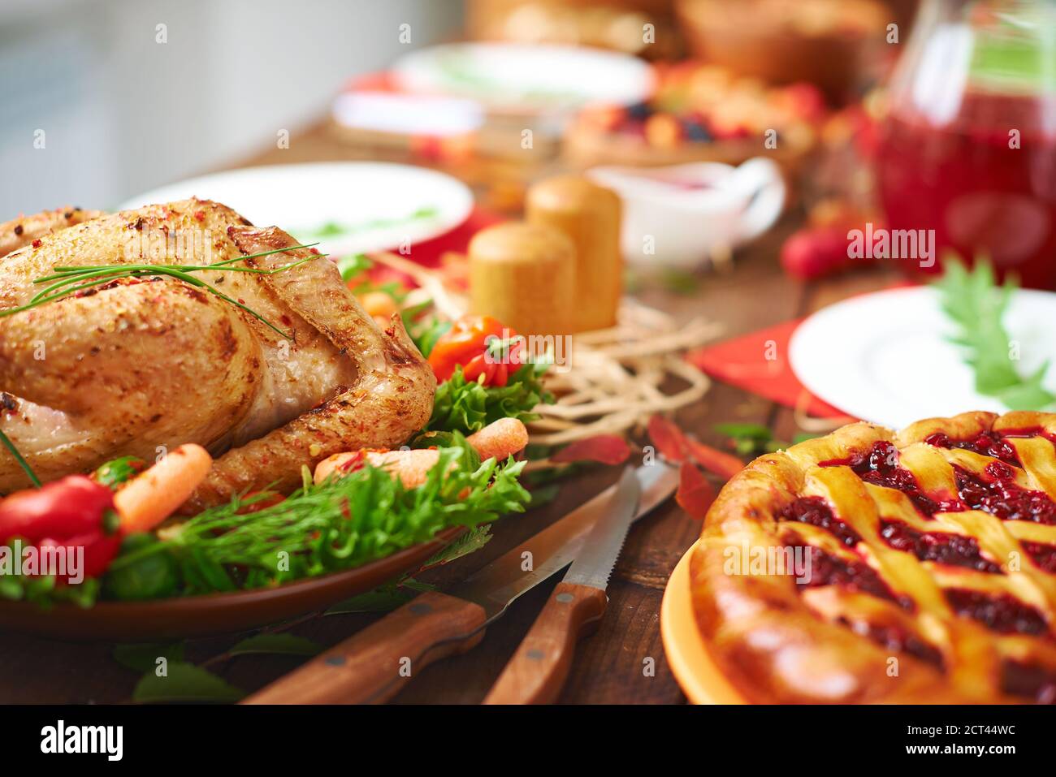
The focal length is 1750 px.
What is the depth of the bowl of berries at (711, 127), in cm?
113.9
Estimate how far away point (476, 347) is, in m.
0.78
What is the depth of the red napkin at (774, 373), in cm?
91.9
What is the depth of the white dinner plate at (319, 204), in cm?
106.1
